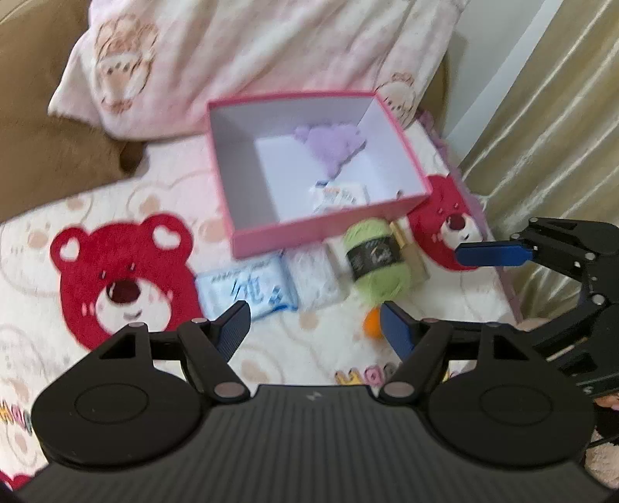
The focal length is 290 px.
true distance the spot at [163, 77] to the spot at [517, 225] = 924 mm.
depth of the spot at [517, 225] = 701 mm.
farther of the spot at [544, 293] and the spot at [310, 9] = The spot at [544, 293].
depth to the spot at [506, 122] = 605 mm.
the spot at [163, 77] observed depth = 308 mm.
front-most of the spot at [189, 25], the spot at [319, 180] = The spot at [189, 25].
